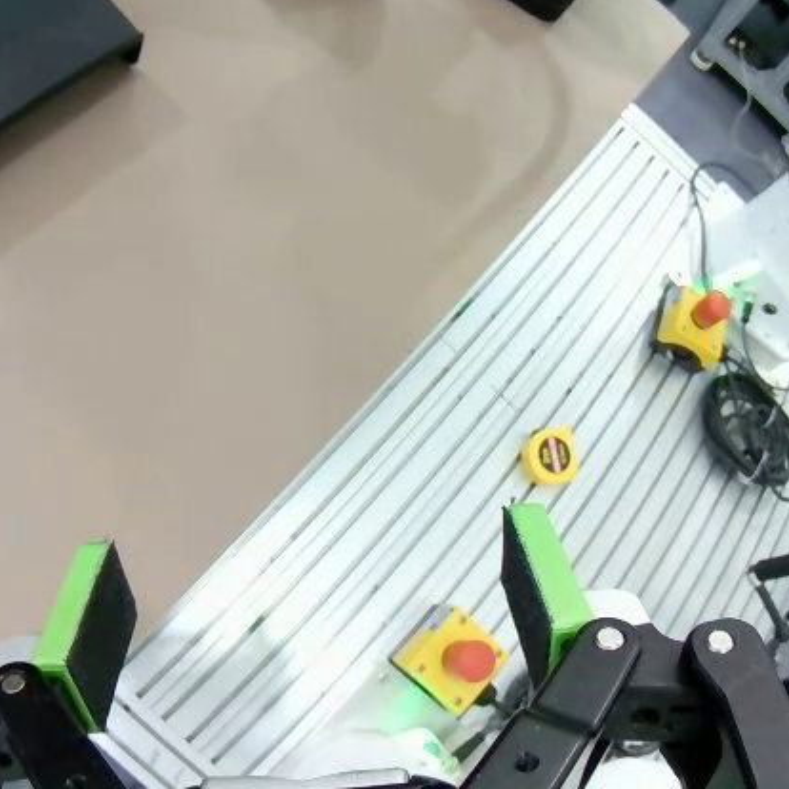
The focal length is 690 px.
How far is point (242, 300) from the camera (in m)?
0.551
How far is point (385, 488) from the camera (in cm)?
66.5
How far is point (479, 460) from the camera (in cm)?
69.2
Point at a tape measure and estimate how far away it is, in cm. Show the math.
Pixel: (551, 454)
Edges: (549, 427), (549, 485)
Span in pixels = 485 - 427 = 58 px
True span ≈ 6.0 cm
Distance from the camera = focal length * true span / span in pixels = 690 * 6.0 / 58 = 71.4 cm
